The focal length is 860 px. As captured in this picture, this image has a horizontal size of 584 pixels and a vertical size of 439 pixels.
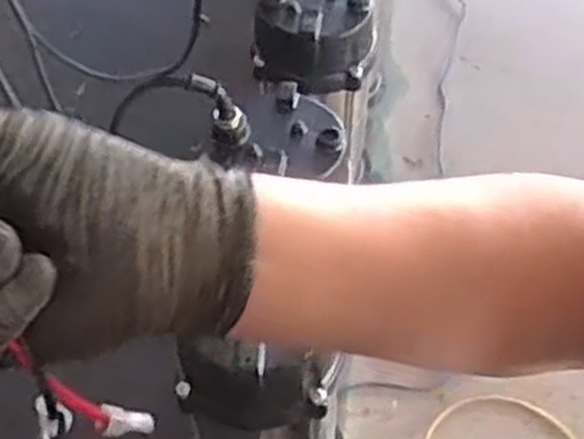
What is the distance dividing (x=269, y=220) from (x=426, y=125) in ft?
6.238

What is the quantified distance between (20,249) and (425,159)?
1.944 metres

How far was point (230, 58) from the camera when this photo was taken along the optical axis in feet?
4.074

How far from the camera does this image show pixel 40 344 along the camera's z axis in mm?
325

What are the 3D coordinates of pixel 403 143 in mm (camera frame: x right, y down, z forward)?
(284, -194, 2181)

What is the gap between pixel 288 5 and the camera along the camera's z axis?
813 millimetres

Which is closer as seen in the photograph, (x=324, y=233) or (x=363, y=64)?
(x=324, y=233)

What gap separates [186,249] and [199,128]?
0.742 metres

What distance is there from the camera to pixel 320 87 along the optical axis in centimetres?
84.7

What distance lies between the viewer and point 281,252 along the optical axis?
0.361 metres

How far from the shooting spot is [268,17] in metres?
0.816

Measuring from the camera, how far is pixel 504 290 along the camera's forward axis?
0.408 metres

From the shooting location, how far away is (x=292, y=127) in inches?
28.38

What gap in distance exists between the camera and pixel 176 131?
1070mm

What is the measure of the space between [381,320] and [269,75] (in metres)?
0.478

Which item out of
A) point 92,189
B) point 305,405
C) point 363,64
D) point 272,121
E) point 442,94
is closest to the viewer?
point 92,189

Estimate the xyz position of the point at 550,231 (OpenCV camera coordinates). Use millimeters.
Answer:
(125, 6, 410)

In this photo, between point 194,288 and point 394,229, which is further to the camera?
point 394,229

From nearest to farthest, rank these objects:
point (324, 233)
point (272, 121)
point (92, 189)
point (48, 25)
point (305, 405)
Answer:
point (92, 189) < point (324, 233) < point (305, 405) < point (272, 121) < point (48, 25)

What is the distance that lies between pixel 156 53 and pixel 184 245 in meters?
1.114

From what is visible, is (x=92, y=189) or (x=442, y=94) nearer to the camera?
(x=92, y=189)

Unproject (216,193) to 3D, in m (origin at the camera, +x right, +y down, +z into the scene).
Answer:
(-0.030, -0.010, 0.343)

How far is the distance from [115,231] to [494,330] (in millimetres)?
198
